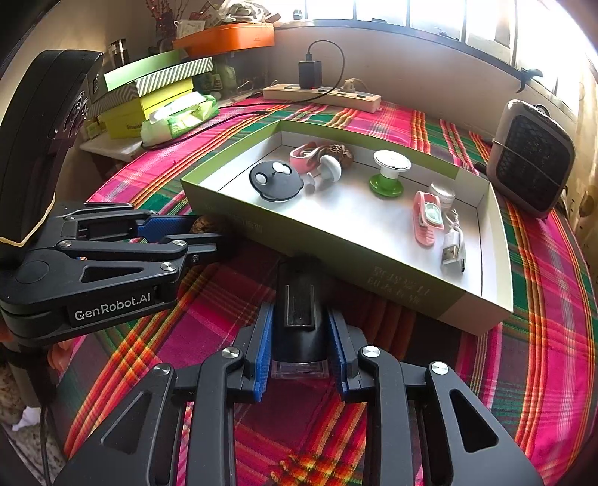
* **camera-to-surface at (133, 300) distance:** 6.9 centimetres
* **the surface at (420, 212) z-depth:** 15.6 centimetres
* **line length the surface at (420, 212) to the glossy black block at (299, 318):** 12.3 centimetres
* **farthest of the surface at (305, 110) and the glossy black block at (299, 318):** The surface at (305, 110)
* **depth order the surface at (257, 188) vs the surface at (309, 329) - farther:** The surface at (257, 188)
